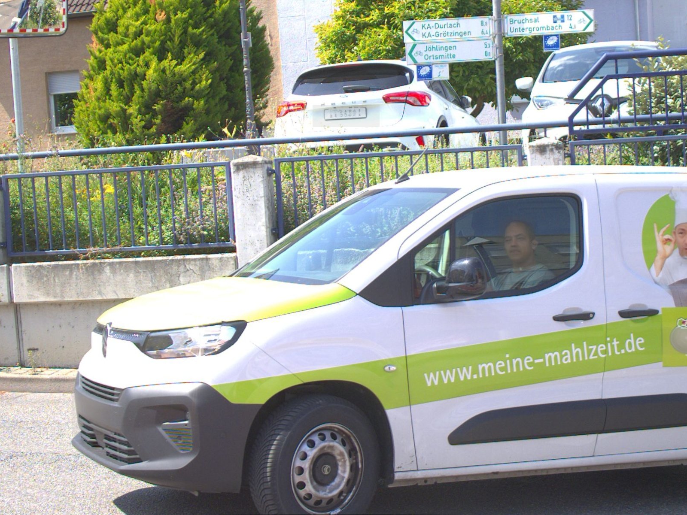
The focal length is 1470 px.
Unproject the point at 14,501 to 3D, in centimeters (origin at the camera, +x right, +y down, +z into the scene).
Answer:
(-177, 131, 793)

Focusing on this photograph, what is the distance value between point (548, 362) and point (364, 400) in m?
0.97

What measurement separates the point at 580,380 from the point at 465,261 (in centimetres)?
84

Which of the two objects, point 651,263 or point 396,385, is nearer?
point 396,385

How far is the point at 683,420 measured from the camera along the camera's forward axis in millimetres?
7623

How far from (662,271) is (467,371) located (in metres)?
1.24

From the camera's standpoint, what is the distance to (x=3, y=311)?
1338 centimetres

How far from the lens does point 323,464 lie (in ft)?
22.5

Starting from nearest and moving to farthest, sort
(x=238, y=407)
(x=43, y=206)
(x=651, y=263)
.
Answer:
(x=238, y=407) → (x=651, y=263) → (x=43, y=206)

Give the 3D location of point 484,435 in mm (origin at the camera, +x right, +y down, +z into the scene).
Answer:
(686, 861, 7189)

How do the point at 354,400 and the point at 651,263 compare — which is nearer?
the point at 354,400

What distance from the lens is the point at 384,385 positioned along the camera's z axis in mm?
7019

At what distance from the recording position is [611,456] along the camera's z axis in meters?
7.48

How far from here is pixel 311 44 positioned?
1317 inches

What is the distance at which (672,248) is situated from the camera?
7704 mm

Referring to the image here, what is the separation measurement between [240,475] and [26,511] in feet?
4.84

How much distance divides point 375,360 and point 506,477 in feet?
3.00

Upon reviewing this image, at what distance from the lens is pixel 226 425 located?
6836mm

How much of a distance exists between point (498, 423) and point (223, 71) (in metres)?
22.1

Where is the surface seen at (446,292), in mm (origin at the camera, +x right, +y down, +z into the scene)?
(499, 167, 7110)

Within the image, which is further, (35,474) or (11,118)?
(11,118)

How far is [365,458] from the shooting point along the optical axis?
22.7 feet

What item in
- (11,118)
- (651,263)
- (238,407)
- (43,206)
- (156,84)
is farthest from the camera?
(11,118)
